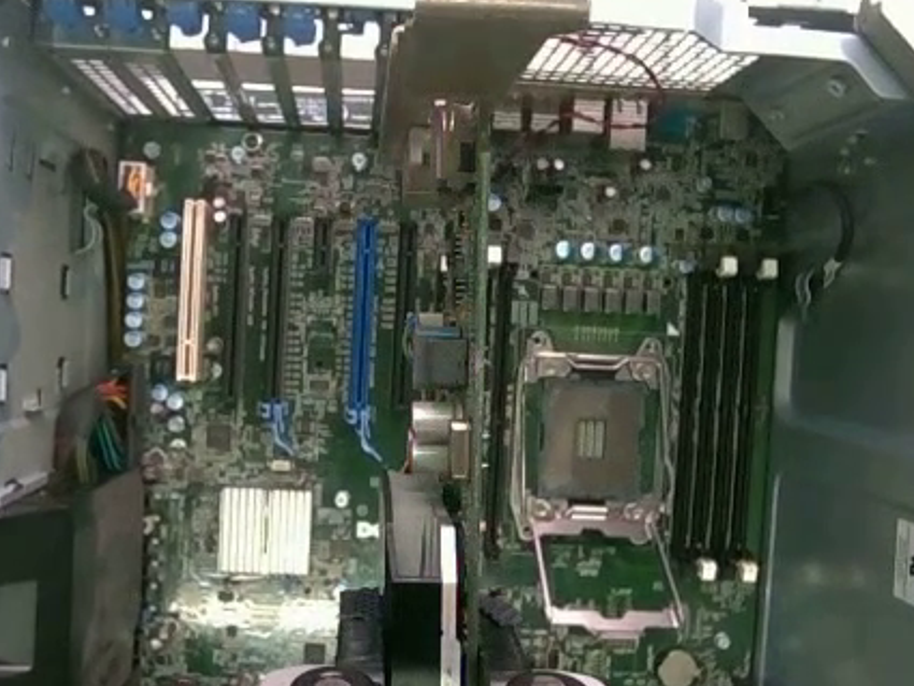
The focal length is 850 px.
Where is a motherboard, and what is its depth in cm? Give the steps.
Pixel: (308, 325)
Opposite edges: (145, 407), (766, 407)
Apparent size = 766 - 145 = 621 px
Real size ≈ 30.6 cm
Distance from the camera = focal length · real size / apparent size = 850 · 30.6 / 621 = 41.9 cm
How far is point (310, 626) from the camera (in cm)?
41.5
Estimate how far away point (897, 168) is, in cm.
32.6
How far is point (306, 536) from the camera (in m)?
0.41
